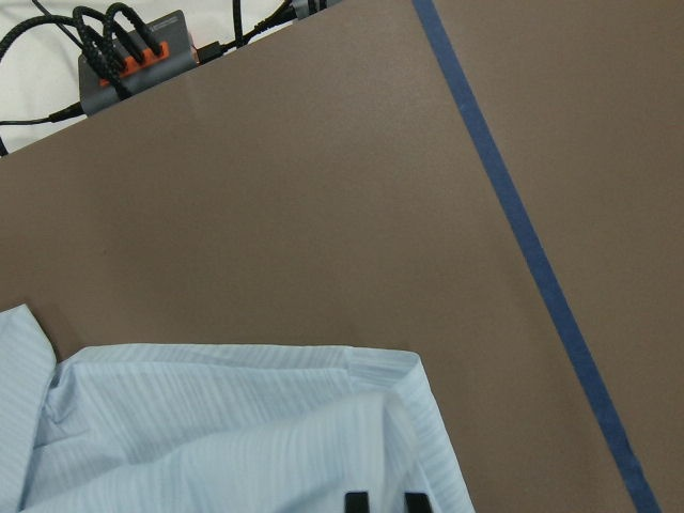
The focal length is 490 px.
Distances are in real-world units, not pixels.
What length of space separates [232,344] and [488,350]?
13.1 centimetres

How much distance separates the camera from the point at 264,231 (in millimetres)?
268

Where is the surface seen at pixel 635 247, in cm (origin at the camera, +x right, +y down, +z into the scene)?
(14.3, -0.4, 24.2)

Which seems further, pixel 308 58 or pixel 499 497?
pixel 308 58

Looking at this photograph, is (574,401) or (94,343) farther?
(94,343)

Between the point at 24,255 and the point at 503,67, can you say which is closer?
the point at 503,67

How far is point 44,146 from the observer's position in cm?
29.1

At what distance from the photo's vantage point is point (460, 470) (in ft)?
0.783

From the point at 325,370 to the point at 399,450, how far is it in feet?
0.250

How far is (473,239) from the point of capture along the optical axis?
0.253m

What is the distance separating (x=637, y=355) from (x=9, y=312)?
32.9 centimetres

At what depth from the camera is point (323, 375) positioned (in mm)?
250

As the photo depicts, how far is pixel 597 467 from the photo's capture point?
231 millimetres

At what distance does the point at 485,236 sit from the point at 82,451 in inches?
9.43

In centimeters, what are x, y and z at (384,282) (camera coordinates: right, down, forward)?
(2.1, 1.4, 25.6)

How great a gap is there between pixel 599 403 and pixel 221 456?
0.579 feet

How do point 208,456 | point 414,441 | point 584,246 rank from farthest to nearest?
point 584,246 → point 208,456 → point 414,441

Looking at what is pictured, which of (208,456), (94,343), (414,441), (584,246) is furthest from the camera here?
(94,343)

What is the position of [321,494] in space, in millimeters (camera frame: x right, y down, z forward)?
(-9, 94, 195)

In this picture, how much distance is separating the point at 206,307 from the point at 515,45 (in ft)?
0.711

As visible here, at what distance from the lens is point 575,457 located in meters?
0.233

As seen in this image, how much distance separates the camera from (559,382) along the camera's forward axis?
23.9 centimetres

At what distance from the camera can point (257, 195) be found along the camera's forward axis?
271 millimetres
